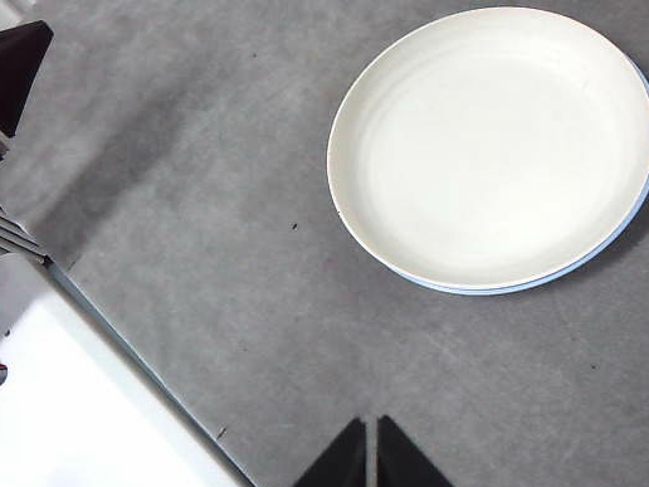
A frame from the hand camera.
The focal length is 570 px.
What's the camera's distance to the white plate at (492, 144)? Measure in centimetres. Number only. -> 39
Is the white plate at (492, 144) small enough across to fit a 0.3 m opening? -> yes
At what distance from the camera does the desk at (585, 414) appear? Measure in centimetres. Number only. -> 32
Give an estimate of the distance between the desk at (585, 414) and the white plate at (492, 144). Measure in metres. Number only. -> 0.19
